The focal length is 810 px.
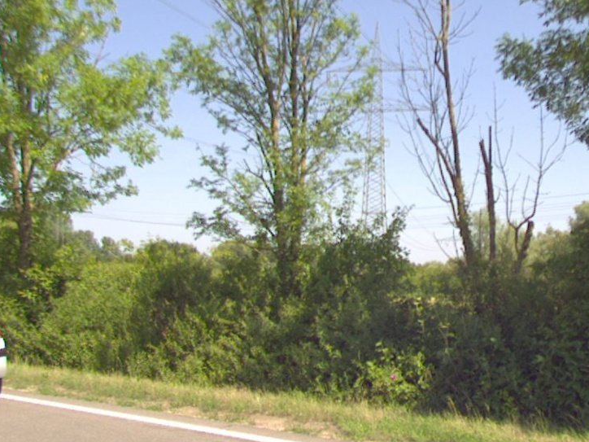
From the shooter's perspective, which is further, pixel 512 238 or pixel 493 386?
pixel 512 238

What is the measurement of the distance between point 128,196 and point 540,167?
10288 millimetres

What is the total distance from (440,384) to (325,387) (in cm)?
161

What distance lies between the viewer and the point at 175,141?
18.5 m

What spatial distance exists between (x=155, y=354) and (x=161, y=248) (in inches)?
118

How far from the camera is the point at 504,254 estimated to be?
33.6 feet

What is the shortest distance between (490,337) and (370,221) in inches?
129

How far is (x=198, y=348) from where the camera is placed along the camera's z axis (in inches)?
467

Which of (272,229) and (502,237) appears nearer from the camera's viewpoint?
(502,237)

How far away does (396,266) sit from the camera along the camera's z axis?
10806 millimetres

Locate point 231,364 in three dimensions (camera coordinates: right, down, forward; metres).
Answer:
(-0.80, 1.83, 10.71)

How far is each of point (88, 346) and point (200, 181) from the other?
357 cm

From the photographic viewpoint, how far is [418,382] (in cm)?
926

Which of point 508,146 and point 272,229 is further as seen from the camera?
point 272,229

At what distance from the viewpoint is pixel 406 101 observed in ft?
34.5

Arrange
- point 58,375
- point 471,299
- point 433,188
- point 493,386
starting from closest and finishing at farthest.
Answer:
point 493,386, point 471,299, point 433,188, point 58,375

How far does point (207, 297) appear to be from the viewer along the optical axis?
13.8 metres

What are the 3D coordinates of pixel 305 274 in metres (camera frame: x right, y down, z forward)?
(0.17, 0.72, 11.17)

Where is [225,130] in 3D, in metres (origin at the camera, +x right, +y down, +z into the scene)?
(-1.01, -1.32, 12.55)

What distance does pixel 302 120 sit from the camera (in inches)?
454

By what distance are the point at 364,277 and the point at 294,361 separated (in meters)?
1.39

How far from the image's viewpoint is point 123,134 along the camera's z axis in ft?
57.5

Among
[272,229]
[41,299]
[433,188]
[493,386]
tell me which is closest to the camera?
[493,386]
